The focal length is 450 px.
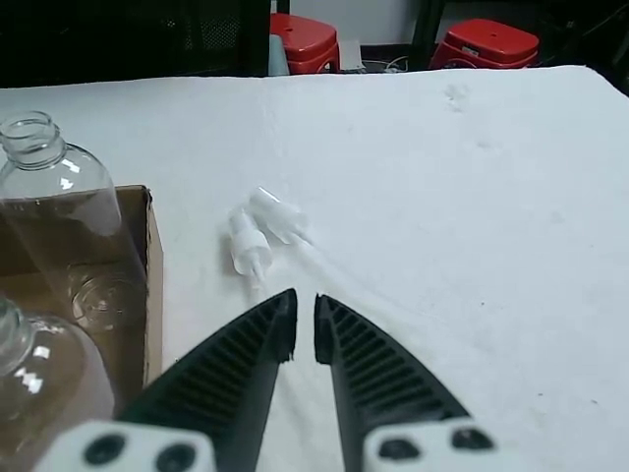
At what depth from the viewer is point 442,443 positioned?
7.5cm

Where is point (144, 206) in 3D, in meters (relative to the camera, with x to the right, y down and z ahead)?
(-0.090, -0.013, 0.245)

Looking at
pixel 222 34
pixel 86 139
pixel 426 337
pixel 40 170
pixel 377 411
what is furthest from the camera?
pixel 222 34

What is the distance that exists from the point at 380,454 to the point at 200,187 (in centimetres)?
30.2

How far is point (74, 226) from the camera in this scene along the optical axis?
19.2 cm

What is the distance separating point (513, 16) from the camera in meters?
1.725

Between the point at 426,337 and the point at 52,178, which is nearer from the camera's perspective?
the point at 52,178

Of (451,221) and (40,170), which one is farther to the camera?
(451,221)

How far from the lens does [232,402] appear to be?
91 mm

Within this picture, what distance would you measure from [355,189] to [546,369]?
0.181 m

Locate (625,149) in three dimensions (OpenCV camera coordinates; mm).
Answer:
(293, -74, 413)

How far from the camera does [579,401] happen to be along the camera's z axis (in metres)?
0.243

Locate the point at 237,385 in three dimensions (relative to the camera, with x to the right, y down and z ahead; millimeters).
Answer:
(-15, 33, 95)

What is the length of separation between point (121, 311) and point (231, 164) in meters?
0.163

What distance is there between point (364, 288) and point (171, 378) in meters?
0.204

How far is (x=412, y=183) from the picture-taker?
1.202ft

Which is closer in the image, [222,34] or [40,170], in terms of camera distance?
[40,170]

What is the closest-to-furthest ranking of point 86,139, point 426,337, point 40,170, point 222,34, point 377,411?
1. point 377,411
2. point 40,170
3. point 426,337
4. point 86,139
5. point 222,34

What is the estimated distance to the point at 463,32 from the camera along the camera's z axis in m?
1.458

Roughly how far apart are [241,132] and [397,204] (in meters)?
0.159

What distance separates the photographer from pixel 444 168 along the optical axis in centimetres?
38.2

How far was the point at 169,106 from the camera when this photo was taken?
0.430 m

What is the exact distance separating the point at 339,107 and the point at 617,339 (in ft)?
0.981
